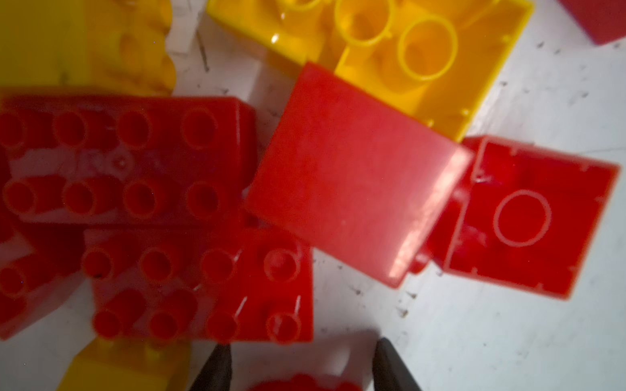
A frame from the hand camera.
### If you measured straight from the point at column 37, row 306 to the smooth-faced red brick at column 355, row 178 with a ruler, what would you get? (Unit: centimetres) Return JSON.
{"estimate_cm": 9.9}

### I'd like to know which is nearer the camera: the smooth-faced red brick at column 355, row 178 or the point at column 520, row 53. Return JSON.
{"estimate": "smooth-faced red brick at column 355, row 178"}

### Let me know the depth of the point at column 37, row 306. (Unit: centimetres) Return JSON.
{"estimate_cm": 7.6}

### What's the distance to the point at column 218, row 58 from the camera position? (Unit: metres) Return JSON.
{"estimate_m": 0.082}

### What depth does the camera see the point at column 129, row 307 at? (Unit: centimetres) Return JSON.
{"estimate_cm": 7.1}

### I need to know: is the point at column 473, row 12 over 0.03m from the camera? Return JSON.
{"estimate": true}

